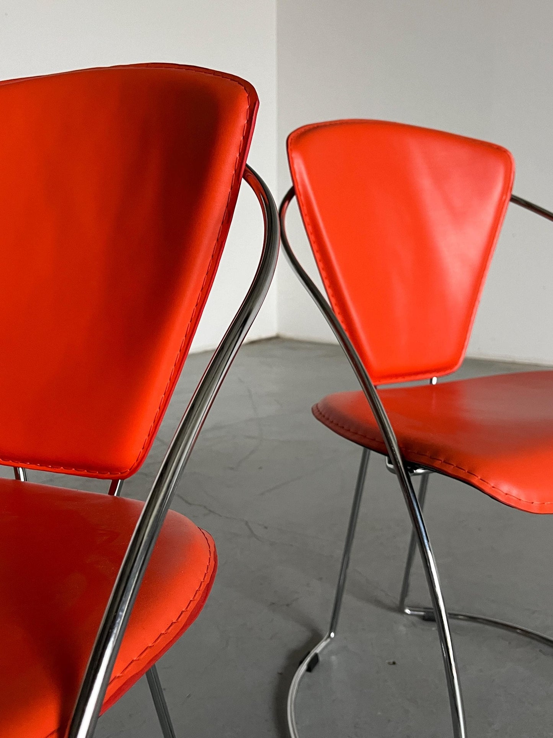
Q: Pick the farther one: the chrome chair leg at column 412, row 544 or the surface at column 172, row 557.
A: I'd go with the chrome chair leg at column 412, row 544.
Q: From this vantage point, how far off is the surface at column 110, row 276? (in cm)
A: Looks like 124.6 centimeters.
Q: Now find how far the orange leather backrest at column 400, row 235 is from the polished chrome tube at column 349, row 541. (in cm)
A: Looks like 48.5 centimeters.
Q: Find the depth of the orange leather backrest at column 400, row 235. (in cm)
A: 168.4 centimeters or so.
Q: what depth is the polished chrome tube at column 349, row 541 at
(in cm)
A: Its depth is about 169.1 centimeters.
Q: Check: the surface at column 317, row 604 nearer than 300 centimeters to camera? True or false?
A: true
